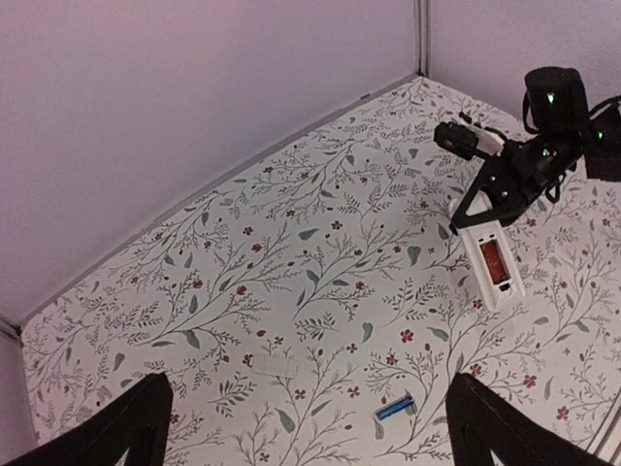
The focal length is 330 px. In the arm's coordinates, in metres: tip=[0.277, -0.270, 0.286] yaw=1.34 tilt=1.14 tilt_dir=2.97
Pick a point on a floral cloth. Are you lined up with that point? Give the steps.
Floral cloth: at (322, 259)
Spot straight below the gripper: (338, 444)
Error right in the picture ~ -0.015 m
Error up in the picture ~ 0.249 m
Picture right, in the arm's axes = (cos(yaw), sin(yaw)) = (cos(1.34), sin(1.34)) = (0.229, 0.973)
Picture up, in the arm's axes = (-sin(yaw), cos(yaw)) = (-0.973, 0.229)
Move = error right * picture right + error up * picture up = -0.015 * (0.229, 0.973) + 0.249 * (-0.973, 0.229) = (-0.246, 0.042) m
Target = tip + move = (0.277, -0.270) + (-0.246, 0.042) = (0.031, -0.228) m
Distance to move = sqrt((-0.246)**2 + 0.042**2) = 0.250 m
Lined up (within 0.02 m)? 0.250 >= 0.02, so no
